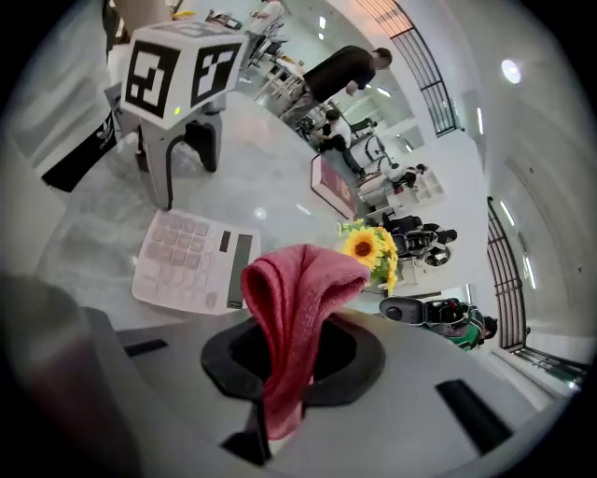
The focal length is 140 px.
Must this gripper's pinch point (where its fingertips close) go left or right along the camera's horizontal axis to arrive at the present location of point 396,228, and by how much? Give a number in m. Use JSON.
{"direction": "right", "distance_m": 2.298}

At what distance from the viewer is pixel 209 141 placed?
16.9 cm

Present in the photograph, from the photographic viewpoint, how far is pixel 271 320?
0.072 metres

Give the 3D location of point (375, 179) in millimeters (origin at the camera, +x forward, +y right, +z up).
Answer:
(3345, 2073, 1433)

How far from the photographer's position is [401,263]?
2.491m

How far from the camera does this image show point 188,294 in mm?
136

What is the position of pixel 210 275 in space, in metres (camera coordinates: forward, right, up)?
(0.158, -0.110, -0.053)

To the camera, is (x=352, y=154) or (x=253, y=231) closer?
(x=253, y=231)

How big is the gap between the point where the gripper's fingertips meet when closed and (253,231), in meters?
0.125

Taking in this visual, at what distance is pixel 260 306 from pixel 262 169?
1.029 feet

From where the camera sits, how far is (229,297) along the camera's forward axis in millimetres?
159

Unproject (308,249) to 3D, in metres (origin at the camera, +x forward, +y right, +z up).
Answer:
(0.112, 0.009, -0.013)

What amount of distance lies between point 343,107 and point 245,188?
580.9cm

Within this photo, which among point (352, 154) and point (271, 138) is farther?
point (352, 154)

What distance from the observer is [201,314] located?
140 mm

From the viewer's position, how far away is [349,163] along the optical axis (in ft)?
11.645

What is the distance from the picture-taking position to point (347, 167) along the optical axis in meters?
3.510

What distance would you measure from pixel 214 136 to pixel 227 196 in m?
0.102

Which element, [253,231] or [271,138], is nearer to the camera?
[253,231]

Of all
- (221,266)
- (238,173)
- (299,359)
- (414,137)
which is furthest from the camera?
(414,137)

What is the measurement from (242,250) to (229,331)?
0.136 m

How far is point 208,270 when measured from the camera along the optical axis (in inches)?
6.25

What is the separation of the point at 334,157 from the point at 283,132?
10.500 ft

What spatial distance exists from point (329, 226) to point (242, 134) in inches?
14.07

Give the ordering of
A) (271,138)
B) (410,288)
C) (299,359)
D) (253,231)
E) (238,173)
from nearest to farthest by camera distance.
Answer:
(299,359), (253,231), (238,173), (271,138), (410,288)

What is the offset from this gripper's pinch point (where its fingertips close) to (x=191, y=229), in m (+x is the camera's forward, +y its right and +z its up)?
(0.056, -0.134, 0.059)

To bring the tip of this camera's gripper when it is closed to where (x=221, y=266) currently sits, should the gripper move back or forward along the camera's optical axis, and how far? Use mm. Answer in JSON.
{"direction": "forward", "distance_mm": 63}
